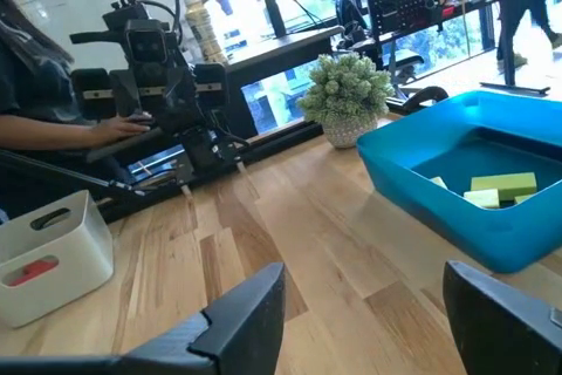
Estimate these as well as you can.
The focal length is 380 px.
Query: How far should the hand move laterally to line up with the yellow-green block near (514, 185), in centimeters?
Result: Right by 16.7 cm
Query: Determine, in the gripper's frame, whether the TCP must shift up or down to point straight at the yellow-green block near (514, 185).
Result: Down
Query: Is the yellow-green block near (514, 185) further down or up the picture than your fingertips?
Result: Up
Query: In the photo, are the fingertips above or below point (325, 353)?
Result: Above
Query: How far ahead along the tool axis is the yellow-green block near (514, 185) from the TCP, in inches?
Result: About 10.3 in
